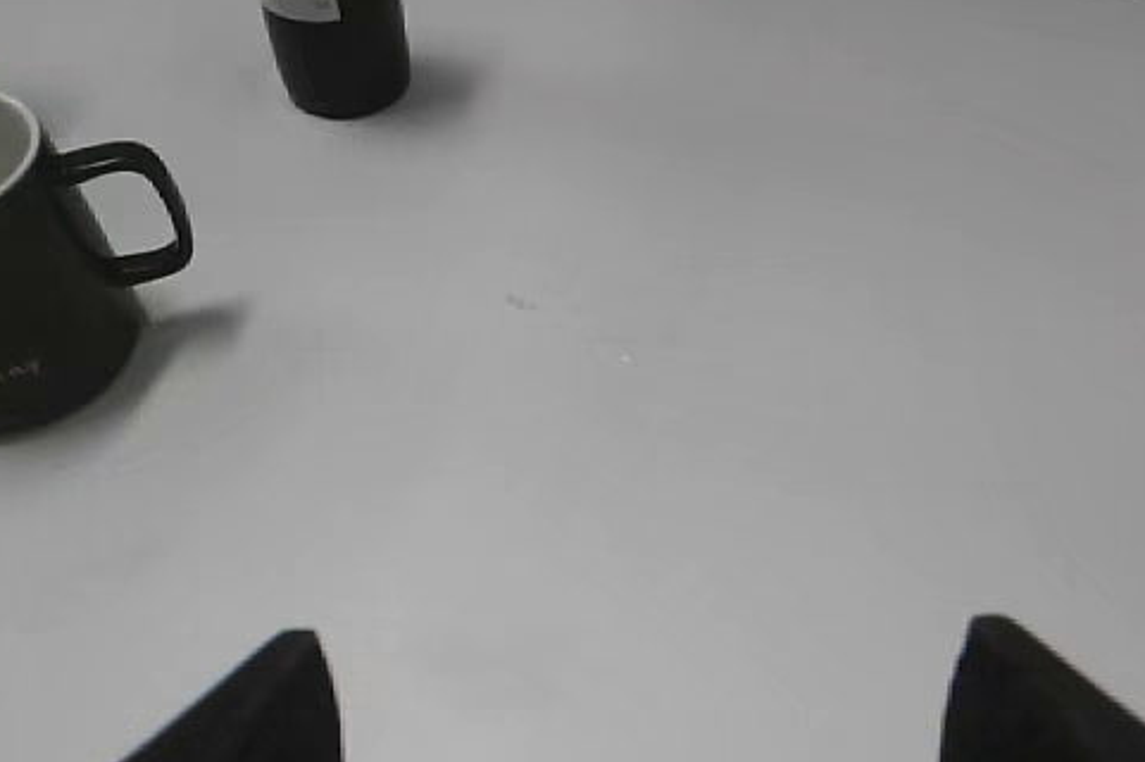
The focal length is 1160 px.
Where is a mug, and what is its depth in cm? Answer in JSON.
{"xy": [3, 267], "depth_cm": 36.2}
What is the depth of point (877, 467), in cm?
40.6
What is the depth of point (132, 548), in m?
0.381
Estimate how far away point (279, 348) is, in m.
0.438
